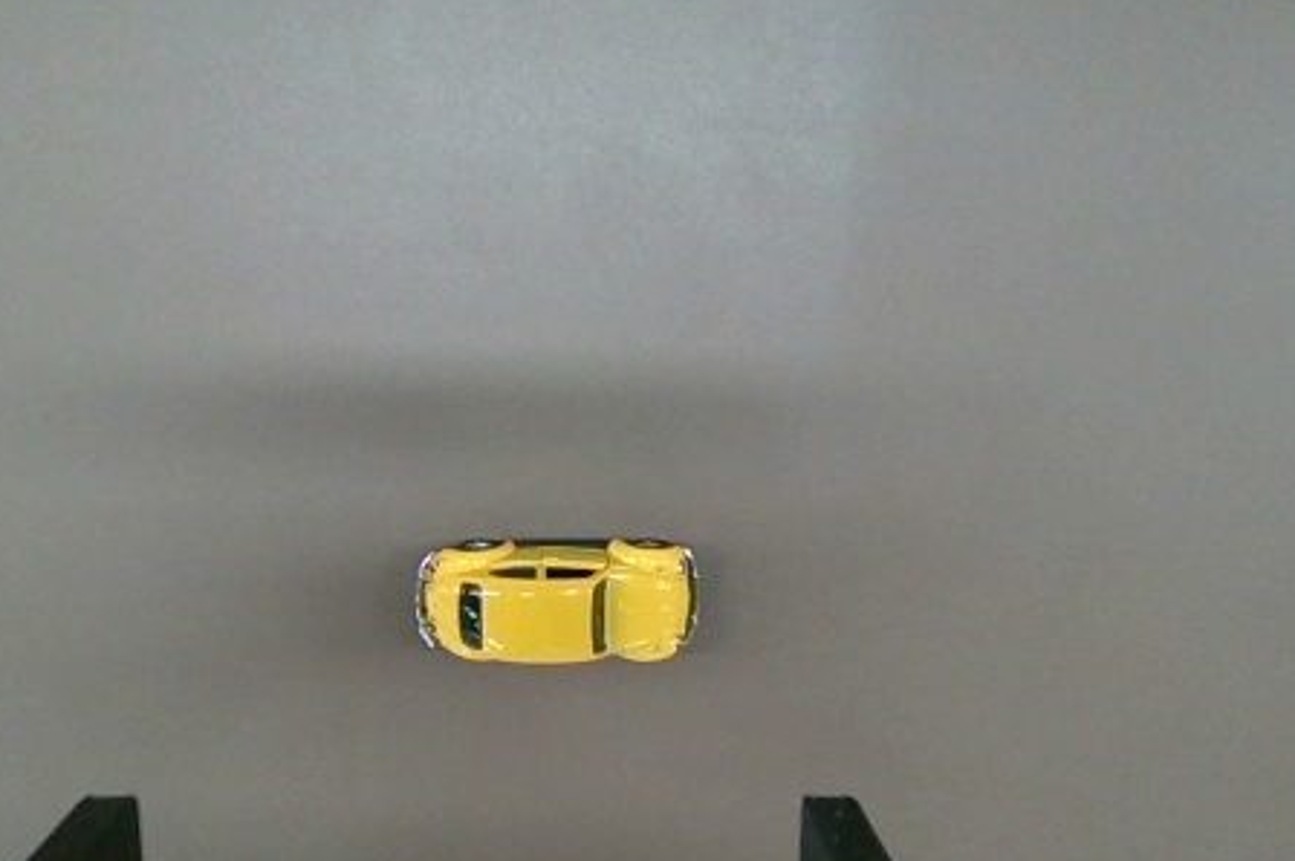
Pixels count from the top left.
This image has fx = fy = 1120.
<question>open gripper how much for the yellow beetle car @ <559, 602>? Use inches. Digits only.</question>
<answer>1.9</answer>
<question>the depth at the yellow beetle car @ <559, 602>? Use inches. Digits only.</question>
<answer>16.9</answer>
